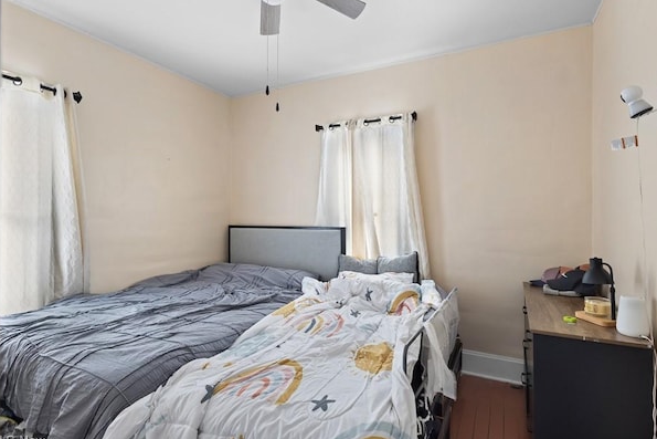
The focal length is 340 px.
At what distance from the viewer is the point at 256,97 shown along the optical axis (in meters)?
3.88

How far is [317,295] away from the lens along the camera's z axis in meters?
2.52

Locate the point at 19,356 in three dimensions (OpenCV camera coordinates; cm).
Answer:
(-147, 65, 168)

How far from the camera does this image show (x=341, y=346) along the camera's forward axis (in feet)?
5.50

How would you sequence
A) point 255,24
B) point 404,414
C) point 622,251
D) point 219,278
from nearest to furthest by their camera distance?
point 404,414
point 622,251
point 255,24
point 219,278

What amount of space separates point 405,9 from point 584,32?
4.41 feet

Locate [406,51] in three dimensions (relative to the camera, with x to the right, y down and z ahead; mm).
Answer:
(671, -1433, 2909)

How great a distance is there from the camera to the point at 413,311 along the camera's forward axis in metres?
2.19

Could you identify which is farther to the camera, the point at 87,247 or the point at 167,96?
the point at 167,96

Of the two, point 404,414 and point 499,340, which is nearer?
point 404,414

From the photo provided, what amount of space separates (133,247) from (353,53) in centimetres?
256

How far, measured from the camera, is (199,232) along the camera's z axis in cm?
370

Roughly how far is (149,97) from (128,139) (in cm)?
46

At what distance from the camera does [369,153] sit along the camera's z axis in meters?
3.17

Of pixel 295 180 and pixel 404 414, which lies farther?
pixel 295 180

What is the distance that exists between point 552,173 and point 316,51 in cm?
214

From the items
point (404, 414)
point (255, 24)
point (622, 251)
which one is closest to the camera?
point (404, 414)

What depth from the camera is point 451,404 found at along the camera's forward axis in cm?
199

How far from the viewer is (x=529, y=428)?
2064 mm

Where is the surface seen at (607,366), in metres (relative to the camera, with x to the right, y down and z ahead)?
(1.20, 0.63, 1.44)

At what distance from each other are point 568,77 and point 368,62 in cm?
159

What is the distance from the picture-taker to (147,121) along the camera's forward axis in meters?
3.19

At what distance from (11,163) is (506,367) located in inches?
152
